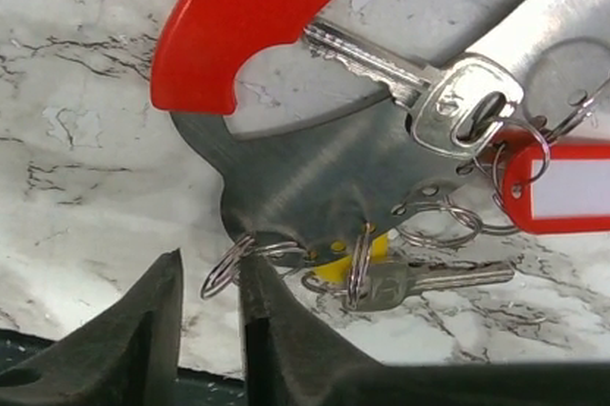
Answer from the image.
The move from the silver key at [396, 279] to the red tag at [601, 186] in camera left/right, up/down and forward/back is 0.04 meters right, 0.03 meters up and 0.03 meters back.
Horizontal side of the yellow-tagged key at [333, 271] where the fingertips appear: left
Vertical direction of the red tag from the yellow-tagged key at [333, 271] in the frame: up
